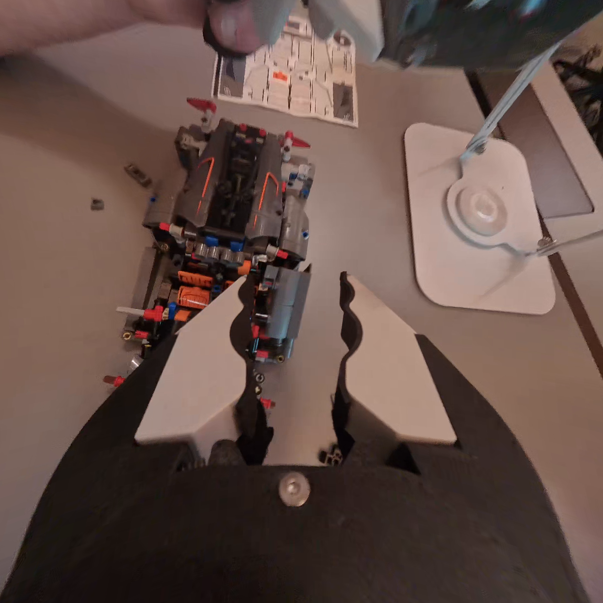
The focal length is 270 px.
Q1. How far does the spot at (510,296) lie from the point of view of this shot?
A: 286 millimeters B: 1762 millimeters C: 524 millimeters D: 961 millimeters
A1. A

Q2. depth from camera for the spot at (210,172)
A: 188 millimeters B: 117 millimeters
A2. A

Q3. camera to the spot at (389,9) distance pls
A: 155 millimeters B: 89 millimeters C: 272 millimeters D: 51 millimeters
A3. B

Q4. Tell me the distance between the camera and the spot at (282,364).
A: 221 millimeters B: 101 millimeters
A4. A

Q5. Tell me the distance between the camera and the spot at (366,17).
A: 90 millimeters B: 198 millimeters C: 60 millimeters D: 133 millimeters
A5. A

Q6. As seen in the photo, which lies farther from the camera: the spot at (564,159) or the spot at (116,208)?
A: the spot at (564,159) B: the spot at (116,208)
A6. A

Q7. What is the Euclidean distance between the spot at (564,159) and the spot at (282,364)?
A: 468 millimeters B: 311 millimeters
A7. A

